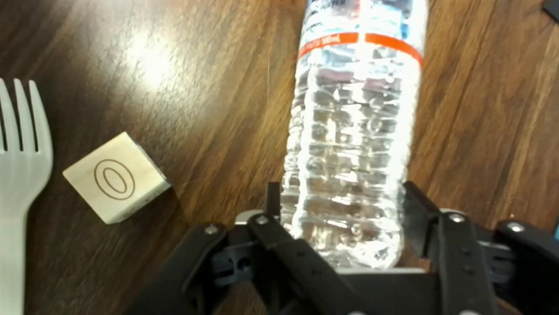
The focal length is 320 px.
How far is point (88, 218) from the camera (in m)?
0.162
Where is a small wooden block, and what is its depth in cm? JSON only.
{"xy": [115, 177], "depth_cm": 13.8}
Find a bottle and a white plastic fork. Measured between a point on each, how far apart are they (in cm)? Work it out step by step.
Bottle: at (358, 75), depth ≈ 13.7 cm
White plastic fork: at (26, 161), depth ≈ 15.2 cm
Offset in the image plane ≈ 15.8 cm
Depth offset = 15.2 - 13.7 = 1.5 cm
Distance = sqrt(offset in the image plane^2 + depth offset^2) = sqrt(15.8^2 + 1.5^2) = 15.9 cm
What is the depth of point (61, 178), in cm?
16.0
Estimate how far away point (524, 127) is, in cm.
23.4
